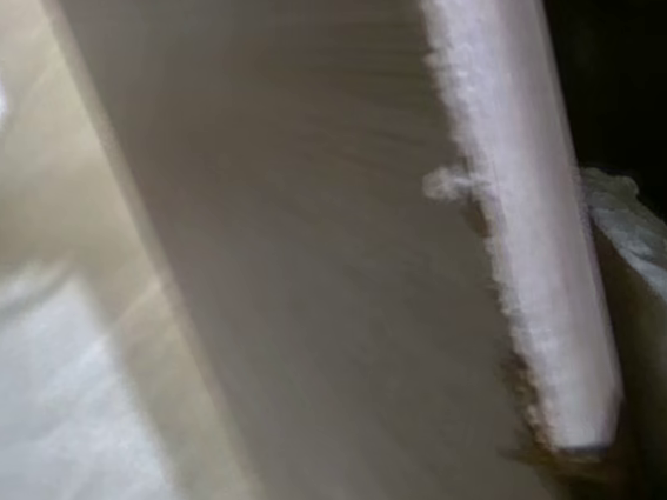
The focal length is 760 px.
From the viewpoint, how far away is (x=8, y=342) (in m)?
0.479

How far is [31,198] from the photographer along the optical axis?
1.510ft

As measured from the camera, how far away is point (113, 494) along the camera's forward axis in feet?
1.768

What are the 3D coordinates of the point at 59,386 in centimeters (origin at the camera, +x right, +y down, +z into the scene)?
(-19.0, 9.5, 50.1)

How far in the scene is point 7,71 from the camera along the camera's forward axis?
43.4 cm

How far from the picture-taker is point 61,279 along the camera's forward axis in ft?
1.582

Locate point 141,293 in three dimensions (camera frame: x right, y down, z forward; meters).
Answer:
(-0.133, 0.030, 0.508)

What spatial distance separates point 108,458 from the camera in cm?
53.0

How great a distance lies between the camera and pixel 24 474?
0.508 metres

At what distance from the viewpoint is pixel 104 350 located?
0.507 meters

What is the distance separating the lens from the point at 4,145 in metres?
0.445
